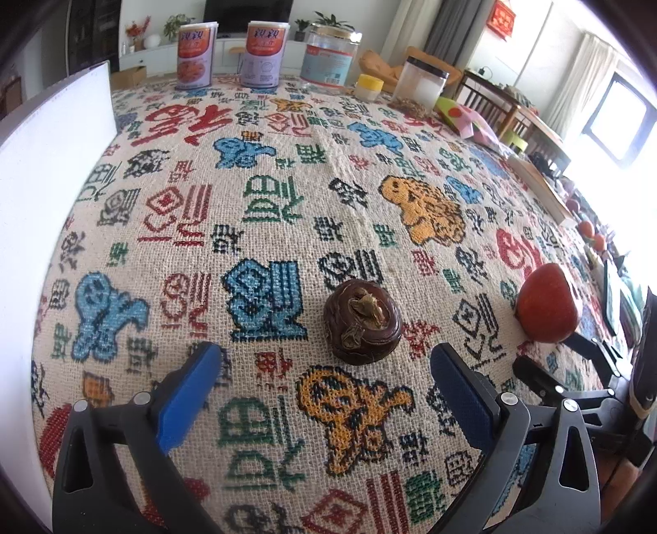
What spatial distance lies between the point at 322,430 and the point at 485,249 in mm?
213

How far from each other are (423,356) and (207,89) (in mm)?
437

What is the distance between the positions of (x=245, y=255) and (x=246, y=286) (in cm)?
2.1

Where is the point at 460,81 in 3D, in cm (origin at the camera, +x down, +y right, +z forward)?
(-173.6, 123.5, 158.1)

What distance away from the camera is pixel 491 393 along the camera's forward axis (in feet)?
0.212

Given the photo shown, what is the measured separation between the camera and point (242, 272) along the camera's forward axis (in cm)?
14.0

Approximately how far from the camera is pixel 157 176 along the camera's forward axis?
0.167m

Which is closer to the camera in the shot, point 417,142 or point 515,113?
point 417,142

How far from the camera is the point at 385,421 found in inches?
4.36

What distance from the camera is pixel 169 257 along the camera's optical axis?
13.2 centimetres

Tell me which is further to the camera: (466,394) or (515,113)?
(515,113)

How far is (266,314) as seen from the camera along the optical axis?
0.426 feet

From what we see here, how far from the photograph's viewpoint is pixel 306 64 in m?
0.318

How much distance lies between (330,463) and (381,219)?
0.554ft

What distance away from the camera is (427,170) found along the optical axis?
0.267m

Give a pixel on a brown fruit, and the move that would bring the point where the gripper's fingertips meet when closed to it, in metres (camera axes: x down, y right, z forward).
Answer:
[362,321], offset (-0.012, 0.018, -0.014)

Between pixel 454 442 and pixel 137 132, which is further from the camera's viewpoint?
pixel 137 132

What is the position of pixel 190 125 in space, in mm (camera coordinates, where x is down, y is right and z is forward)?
(-164, -150, 220)
